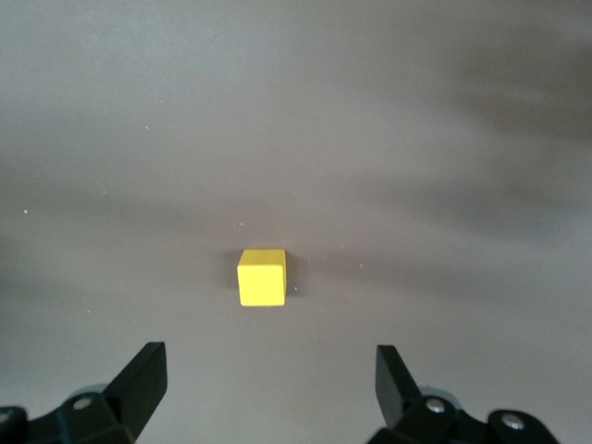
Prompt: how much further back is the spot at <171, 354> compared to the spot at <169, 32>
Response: 12.4cm.

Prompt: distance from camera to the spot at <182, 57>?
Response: 37.3cm.

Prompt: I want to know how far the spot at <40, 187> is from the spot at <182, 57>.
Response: 23.4cm.

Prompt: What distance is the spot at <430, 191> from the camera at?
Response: 40.5cm.

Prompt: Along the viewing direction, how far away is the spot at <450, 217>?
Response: 41.3cm.

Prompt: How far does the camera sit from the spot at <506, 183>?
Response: 39.8cm.

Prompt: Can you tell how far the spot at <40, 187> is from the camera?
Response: 42.4cm.

